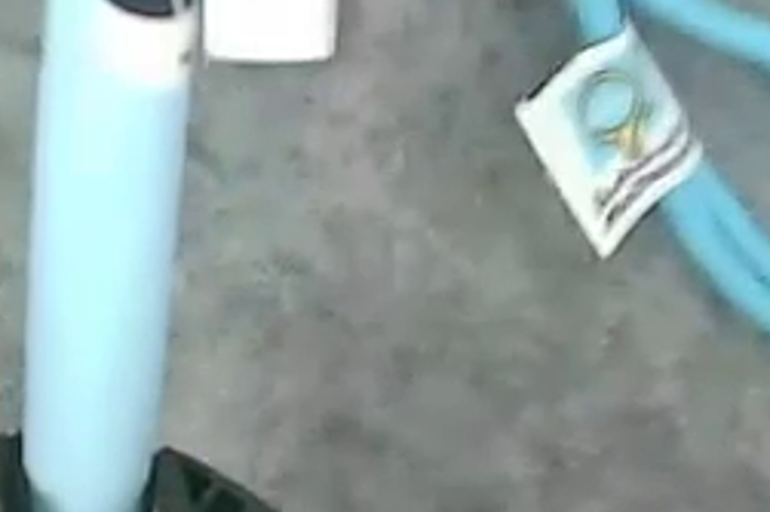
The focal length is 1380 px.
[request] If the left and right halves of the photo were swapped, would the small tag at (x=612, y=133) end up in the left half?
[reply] yes
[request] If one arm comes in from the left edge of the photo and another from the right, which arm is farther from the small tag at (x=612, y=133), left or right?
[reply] left
